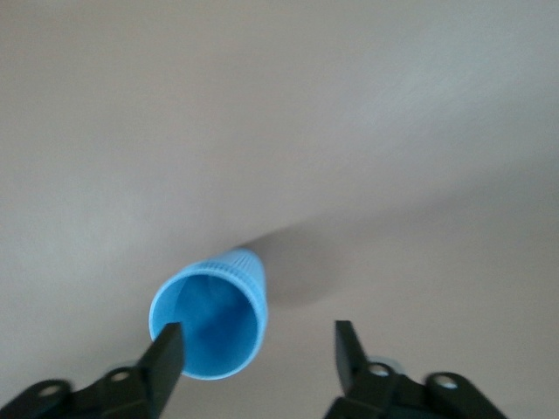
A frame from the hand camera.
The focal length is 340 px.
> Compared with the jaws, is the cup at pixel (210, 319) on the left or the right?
left
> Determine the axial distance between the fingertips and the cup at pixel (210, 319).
148 millimeters.
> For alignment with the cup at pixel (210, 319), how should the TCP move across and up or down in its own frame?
54 millimeters left and 59 millimeters down.
